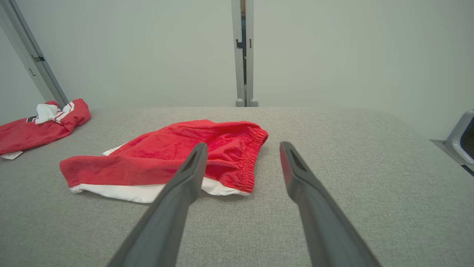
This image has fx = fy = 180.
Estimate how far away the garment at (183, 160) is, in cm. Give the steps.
Actual size ≈ 31.4 cm
Edges: (61, 170), (257, 155)
Size in pixels = √((257 - 61)² + (170 - 155)²) = 197 px
Distance = focal length × actual size / size in pixels = 180 × 31.4 / 197 = 28.7 cm
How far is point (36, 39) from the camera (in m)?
0.821
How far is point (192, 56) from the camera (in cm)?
81.8
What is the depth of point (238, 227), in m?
0.239
